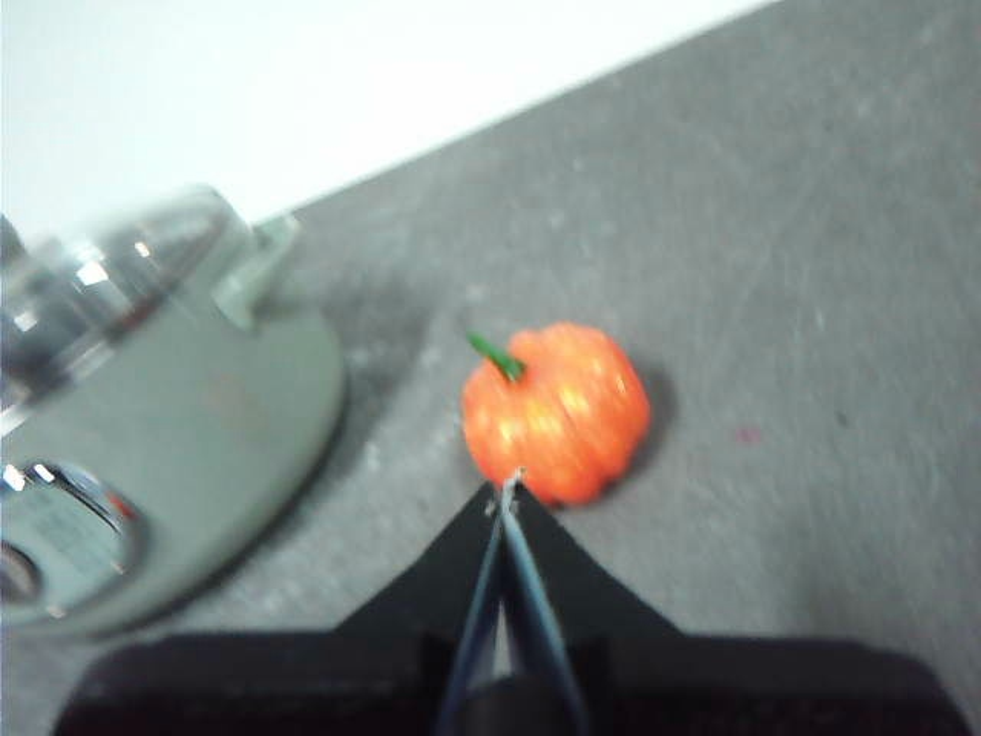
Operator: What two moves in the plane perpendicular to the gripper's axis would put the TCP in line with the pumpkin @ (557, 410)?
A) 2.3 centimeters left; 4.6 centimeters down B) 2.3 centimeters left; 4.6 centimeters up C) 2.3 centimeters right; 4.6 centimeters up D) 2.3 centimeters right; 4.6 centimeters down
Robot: D) 2.3 centimeters right; 4.6 centimeters down
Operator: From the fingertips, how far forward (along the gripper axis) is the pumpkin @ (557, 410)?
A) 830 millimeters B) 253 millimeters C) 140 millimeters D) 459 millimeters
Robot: C) 140 millimeters
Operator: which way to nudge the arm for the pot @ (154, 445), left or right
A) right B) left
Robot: B) left
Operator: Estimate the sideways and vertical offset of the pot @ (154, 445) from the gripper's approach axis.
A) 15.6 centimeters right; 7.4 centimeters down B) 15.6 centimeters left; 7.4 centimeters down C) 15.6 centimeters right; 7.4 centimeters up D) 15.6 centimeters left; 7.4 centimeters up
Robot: B) 15.6 centimeters left; 7.4 centimeters down
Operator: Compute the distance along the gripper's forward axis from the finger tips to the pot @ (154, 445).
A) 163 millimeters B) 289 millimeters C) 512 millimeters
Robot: A) 163 millimeters
